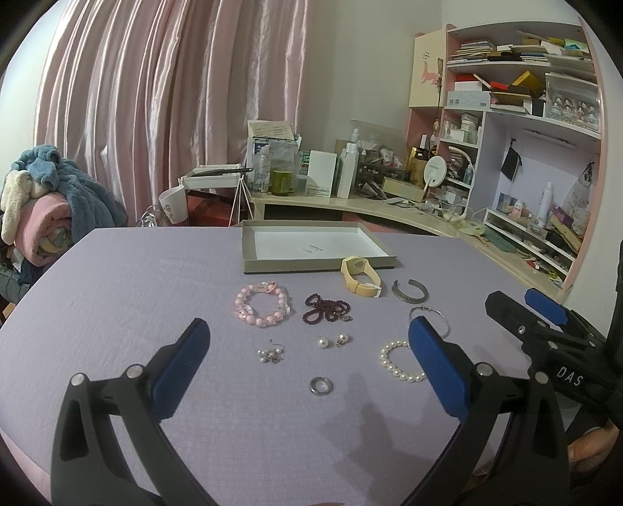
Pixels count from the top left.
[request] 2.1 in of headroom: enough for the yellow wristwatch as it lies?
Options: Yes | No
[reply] Yes
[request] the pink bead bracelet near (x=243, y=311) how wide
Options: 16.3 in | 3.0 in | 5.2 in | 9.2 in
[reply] 3.0 in
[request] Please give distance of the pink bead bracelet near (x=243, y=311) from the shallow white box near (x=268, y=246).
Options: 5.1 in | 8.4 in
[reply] 8.4 in
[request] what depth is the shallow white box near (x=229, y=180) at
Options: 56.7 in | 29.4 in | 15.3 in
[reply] 29.4 in
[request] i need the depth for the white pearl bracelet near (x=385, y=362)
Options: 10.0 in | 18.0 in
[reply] 10.0 in
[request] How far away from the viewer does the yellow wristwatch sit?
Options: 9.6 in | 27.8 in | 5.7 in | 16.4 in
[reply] 16.4 in
